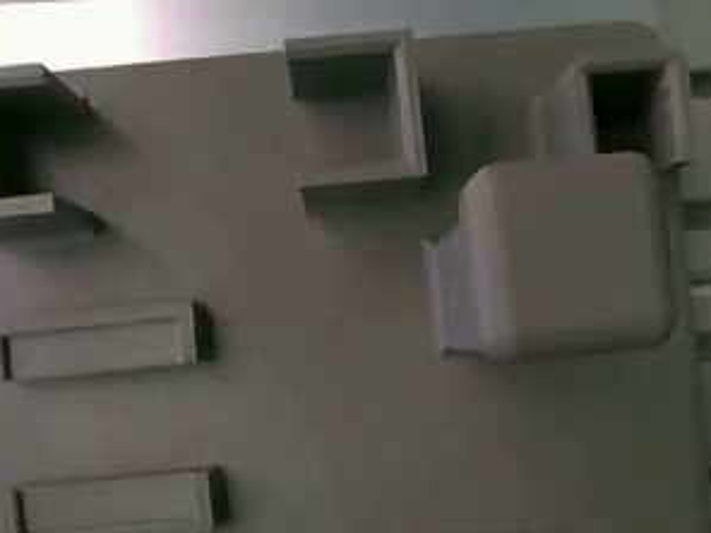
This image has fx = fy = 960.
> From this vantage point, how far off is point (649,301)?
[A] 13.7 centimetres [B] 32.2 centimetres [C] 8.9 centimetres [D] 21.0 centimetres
[A] 13.7 centimetres
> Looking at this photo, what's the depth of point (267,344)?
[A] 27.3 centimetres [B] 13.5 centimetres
[A] 27.3 centimetres
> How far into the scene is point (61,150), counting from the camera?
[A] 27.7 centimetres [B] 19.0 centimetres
[A] 27.7 centimetres
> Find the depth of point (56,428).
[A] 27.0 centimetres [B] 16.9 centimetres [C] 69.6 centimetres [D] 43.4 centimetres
[A] 27.0 centimetres
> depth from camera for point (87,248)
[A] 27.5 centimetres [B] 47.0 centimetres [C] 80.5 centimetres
[A] 27.5 centimetres
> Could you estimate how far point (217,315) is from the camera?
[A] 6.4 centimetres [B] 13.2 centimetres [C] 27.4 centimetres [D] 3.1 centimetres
[C] 27.4 centimetres
